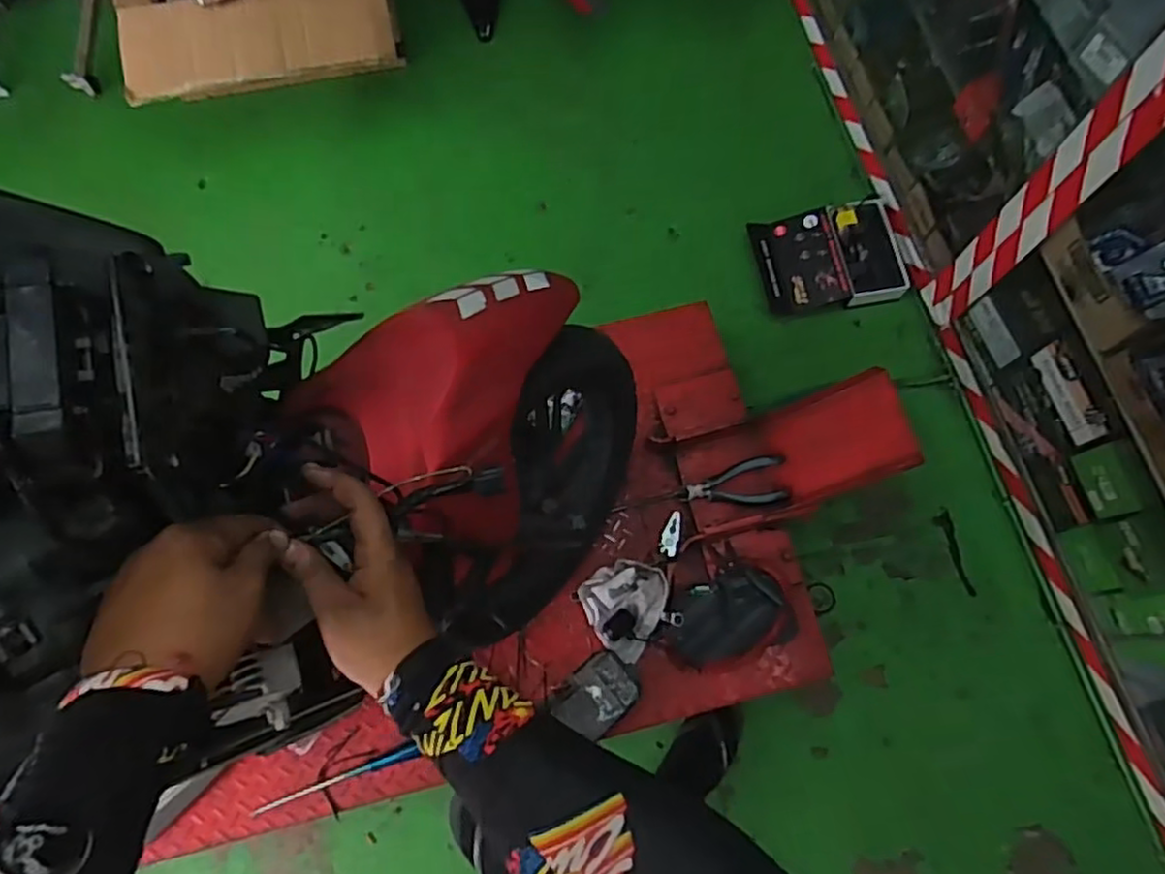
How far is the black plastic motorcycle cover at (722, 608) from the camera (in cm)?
112.0
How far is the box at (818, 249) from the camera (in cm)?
149.6
